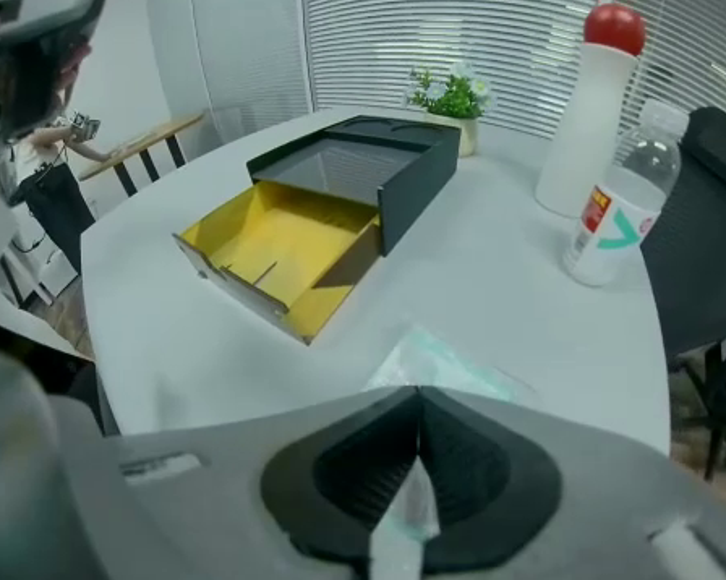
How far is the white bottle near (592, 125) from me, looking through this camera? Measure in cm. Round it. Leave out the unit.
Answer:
18
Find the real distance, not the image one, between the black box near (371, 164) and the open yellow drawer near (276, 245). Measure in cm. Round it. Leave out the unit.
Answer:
15
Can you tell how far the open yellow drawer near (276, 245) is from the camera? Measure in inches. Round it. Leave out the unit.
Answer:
11
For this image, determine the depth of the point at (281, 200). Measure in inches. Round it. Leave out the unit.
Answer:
14
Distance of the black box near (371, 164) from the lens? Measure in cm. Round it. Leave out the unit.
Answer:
28
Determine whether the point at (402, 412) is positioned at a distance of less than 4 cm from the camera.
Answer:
no
